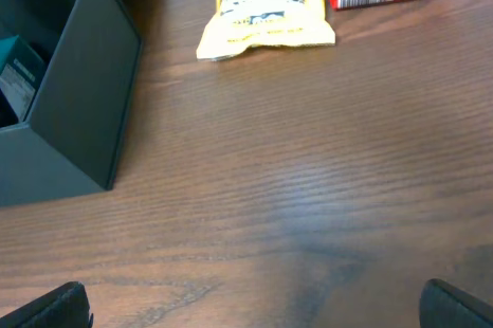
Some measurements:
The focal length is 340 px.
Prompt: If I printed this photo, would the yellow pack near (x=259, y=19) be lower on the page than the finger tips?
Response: no

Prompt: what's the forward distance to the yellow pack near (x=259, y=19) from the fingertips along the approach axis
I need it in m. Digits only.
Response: 0.234

